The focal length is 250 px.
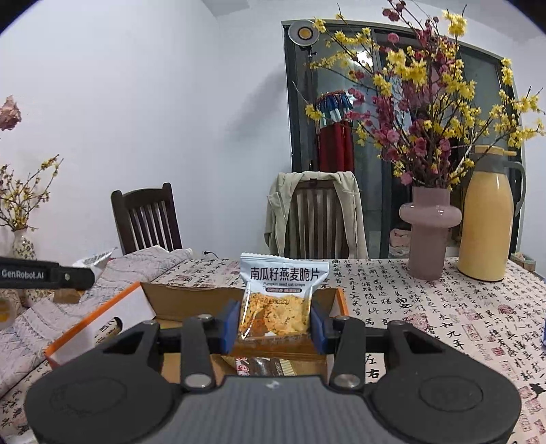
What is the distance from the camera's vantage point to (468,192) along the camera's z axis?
46.8 cm

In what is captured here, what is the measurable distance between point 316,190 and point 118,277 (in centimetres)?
110.8

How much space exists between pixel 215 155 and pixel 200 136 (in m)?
0.229

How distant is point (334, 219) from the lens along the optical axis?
1362mm

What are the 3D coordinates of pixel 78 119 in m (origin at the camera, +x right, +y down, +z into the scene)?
(-0.704, -0.455, 0.622)

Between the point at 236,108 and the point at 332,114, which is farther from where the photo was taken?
the point at 236,108

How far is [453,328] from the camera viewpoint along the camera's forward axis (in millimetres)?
312

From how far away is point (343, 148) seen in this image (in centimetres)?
135.9

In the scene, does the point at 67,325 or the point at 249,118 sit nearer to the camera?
the point at 67,325

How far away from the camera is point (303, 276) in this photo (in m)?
0.151

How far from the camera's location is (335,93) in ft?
4.146

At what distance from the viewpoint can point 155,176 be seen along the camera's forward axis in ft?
3.741

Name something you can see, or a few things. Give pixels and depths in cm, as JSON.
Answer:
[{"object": "yellow thermos", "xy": [488, 218], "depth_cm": 41.7}, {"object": "brown wrapped snack", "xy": [262, 366], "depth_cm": 26.3}, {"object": "calligraphy cloth", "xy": [443, 307], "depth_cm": 37.6}]

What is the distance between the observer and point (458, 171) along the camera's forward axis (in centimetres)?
43.3

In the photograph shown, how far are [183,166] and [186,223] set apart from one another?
1.124ft

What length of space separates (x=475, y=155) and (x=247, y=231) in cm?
171.4

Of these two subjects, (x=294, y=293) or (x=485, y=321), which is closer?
(x=294, y=293)

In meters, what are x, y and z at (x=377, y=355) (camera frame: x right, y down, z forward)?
(0.136, 0.144, 0.292)
